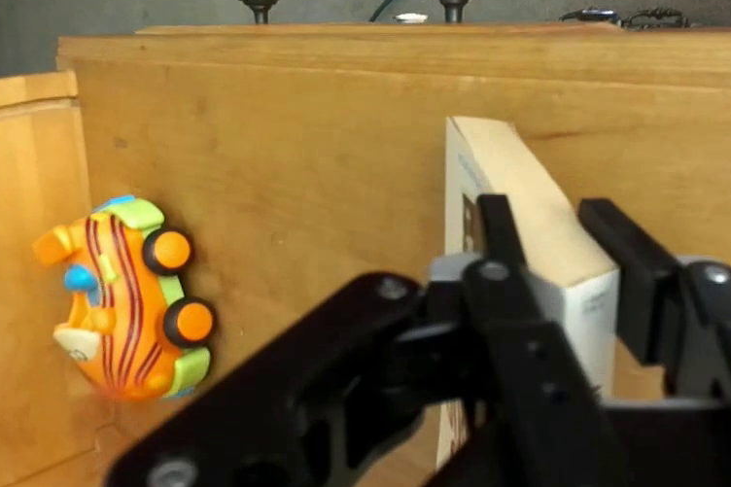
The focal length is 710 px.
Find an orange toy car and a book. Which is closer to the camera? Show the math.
Orange toy car: pixel (128, 291), depth ~ 40.3 cm
Book: pixel (513, 158), depth ~ 21.0 cm
Compare the depths: 21.0 < 40.3
Closer to the camera: book
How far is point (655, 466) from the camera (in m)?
0.084
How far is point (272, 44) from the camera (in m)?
0.347
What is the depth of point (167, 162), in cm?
42.8
